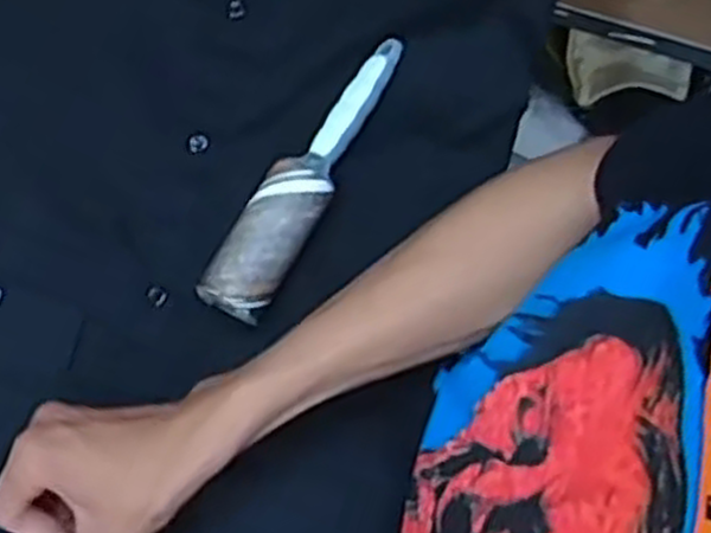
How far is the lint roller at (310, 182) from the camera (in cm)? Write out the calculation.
Opposite edges: (391, 37), (223, 313)
Actual size ~ 21.7 cm
Apparent size = sqrt((391 - 223)**2 + (313 - 37)**2) = 323 px
Focal length ~ 950 px
Distance from the camera = focal length * actual size / apparent size = 950 * 21.7 / 323 = 63.8 cm
